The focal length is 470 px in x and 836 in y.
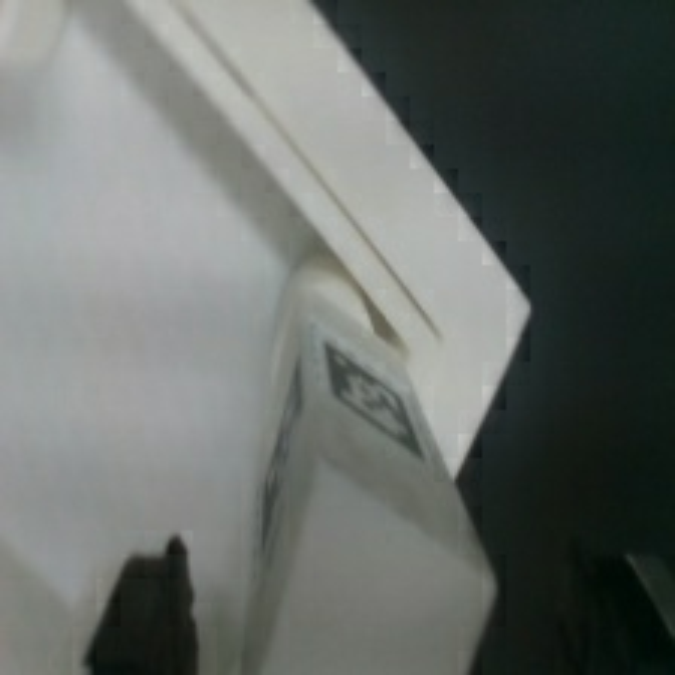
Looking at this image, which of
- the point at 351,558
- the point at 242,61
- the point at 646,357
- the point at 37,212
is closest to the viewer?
the point at 351,558

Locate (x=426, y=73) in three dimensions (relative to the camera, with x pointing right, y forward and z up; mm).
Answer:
(28, 161, 49)

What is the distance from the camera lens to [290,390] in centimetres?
10.4

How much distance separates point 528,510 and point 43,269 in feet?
0.604

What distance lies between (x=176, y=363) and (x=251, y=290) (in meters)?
0.030

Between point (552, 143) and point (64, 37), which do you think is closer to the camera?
point (64, 37)

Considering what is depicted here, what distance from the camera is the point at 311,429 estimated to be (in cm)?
7.6

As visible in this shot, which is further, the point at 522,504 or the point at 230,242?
the point at 522,504

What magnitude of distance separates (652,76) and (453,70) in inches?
2.85

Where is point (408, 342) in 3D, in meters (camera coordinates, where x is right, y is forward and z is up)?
(0.020, 0.147, -0.002)

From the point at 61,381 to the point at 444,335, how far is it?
0.425 feet

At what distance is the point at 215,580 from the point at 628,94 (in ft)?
0.590

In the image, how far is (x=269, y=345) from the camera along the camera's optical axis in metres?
0.169

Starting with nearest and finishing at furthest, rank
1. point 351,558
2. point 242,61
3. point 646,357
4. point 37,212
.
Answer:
1. point 351,558
2. point 242,61
3. point 37,212
4. point 646,357

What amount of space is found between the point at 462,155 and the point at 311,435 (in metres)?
0.112

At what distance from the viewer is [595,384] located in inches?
7.30

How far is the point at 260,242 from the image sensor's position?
16.3 centimetres

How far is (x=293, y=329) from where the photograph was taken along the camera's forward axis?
12.7 centimetres

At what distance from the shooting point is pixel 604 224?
0.176 metres

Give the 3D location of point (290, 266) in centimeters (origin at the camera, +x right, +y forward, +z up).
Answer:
(-1.8, 16.5, 1.3)

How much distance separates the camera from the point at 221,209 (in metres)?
0.161

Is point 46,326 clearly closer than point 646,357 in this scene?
Yes

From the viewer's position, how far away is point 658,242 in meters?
0.179
